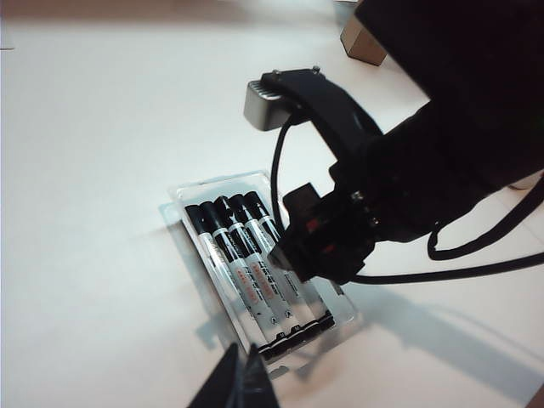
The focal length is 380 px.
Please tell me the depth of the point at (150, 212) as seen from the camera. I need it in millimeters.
338 mm
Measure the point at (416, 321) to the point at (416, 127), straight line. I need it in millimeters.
238 mm
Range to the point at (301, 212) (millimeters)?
221 mm
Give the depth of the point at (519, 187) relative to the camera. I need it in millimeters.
576 mm
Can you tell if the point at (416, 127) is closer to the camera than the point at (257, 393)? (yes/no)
no
